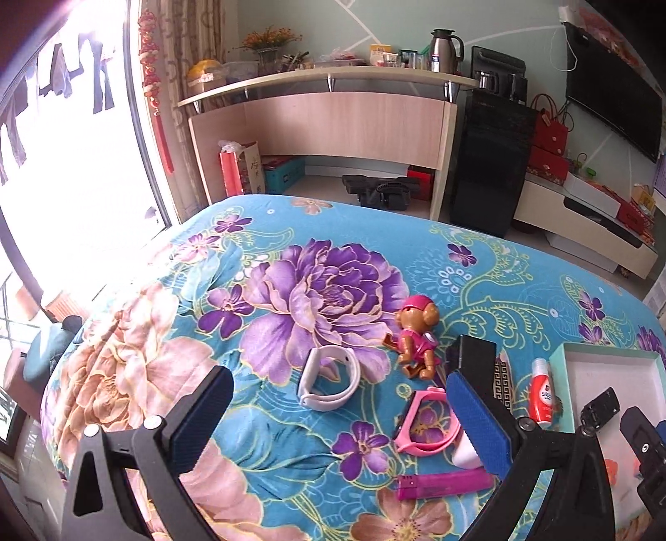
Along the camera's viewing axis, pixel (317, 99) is 1.108 metres out.
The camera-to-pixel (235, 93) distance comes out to 1.175 metres.
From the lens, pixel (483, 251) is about 0.331 metres away.
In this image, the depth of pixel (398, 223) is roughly 0.386 metres.
